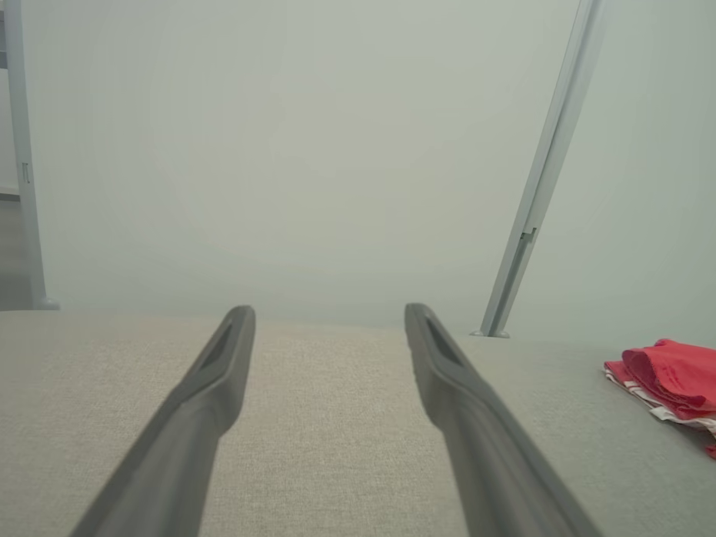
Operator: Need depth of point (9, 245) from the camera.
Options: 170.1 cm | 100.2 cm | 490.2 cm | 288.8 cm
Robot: 170.1 cm
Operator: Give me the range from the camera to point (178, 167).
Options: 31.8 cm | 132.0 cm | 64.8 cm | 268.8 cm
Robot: 64.8 cm
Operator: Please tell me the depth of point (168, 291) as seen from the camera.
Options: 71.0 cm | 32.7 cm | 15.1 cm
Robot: 71.0 cm
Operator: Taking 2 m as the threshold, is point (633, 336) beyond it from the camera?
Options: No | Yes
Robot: No
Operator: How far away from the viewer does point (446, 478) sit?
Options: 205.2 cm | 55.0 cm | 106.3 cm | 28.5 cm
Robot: 28.5 cm
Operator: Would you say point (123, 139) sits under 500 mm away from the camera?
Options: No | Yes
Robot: No
